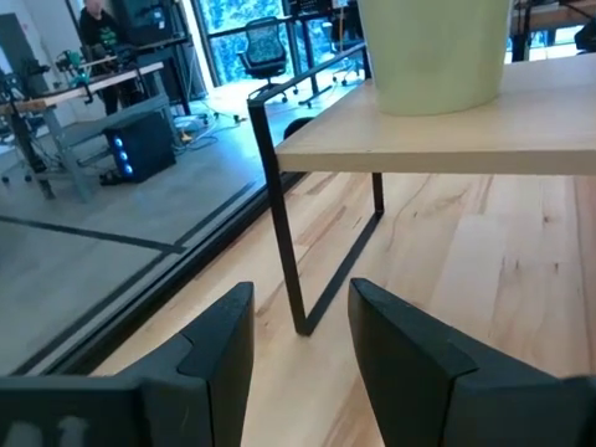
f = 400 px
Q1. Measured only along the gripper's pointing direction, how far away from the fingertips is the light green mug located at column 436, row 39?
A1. 154mm in the pointing direction.

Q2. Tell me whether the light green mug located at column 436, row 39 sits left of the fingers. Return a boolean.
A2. false

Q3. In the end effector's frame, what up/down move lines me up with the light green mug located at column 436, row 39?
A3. Move the gripper 79mm up.

